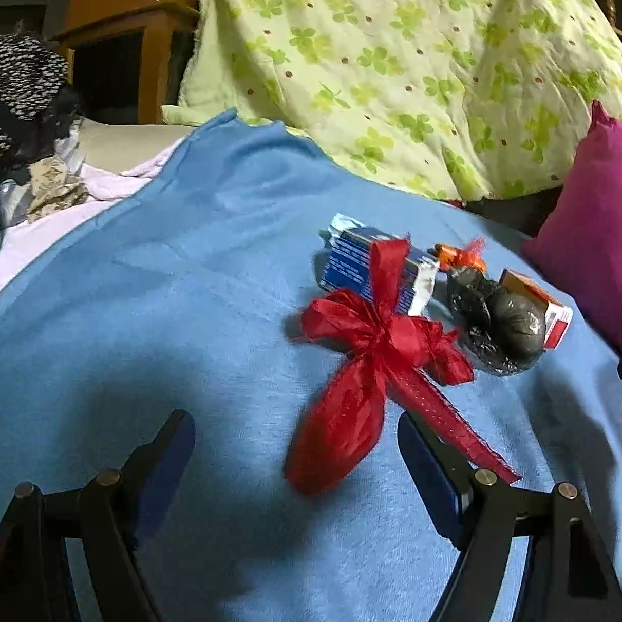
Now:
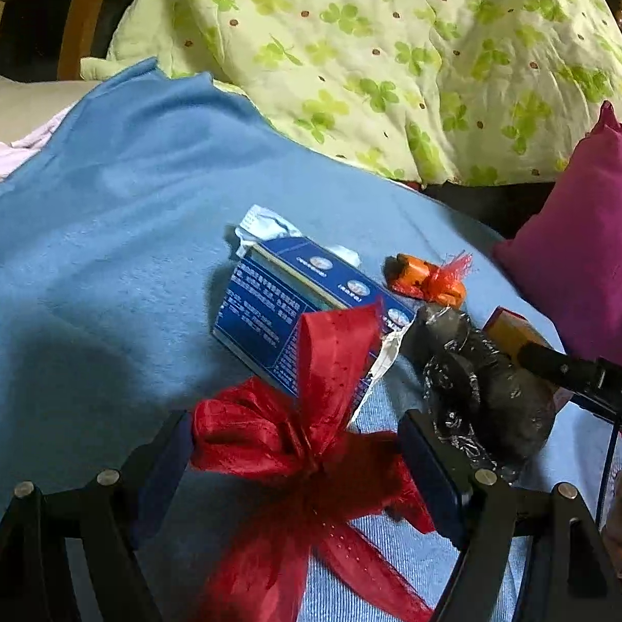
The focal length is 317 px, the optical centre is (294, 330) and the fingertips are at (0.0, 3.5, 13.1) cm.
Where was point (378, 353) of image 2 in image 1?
[417, 274]
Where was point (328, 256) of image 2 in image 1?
[387, 235]
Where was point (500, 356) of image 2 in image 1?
[501, 289]
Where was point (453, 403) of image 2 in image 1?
[474, 319]
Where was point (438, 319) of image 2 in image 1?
[460, 274]
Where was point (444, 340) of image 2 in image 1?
[464, 284]
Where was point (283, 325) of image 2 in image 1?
[364, 270]
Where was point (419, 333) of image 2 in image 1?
[449, 284]
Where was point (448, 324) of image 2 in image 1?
[467, 276]
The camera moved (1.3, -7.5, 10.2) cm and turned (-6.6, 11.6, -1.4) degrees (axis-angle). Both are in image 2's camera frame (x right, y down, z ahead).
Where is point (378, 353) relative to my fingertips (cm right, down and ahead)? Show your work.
Match in image 1: (417, 274)
Lens distortion: small
Corrected for the turn = (417, 274) rotated by (6.6, -11.6, 1.4) degrees = (351, 242)
Disparity in y = 242 - 353 = -111 px
Pixels from centre = 242 - 330 = -88 px
Depth = (focal length * move down - pixels from centre * move ahead) / disparity = (317 * (-7.5) - (-88) * 10.2) / (-111) = (-2377.5 - (-897.6)) / (-111) = -1479.9 / (-111) = 13.3 cm
Right of the camera = (x - centre x) * depth / focal length = (378 - 294) * 13.3 / 317 = 3.5 cm
Down from the camera = (y - centre y) * depth / focal length = (353 - 330) * 13.3 / 317 = 1.0 cm
Offset = (right, down, depth) - fingertips = (3.5, 1.0, 13.3) - (0.0, 3.5, 13.1) = (3.5, -2.5, 0.2) cm
Between the fingers? no
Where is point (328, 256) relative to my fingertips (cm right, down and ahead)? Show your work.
Match in image 1: (387, 235)
Lens distortion: too large to triangulate
Estimated depth ≈ 16.3 cm
Right of the camera = (x - centre x) * depth / focal length = (328 - 294) * 16.3 / 317 = 1.7 cm
Down from the camera = (y - centre y) * depth / focal length = (256 - 330) * 16.3 / 317 = -3.8 cm
Offset = (right, down, depth) - fingertips = (1.7, -3.8, 16.3) - (0.0, 3.5, 13.1) = (1.7, -7.3, 3.2) cm
Between the fingers? no
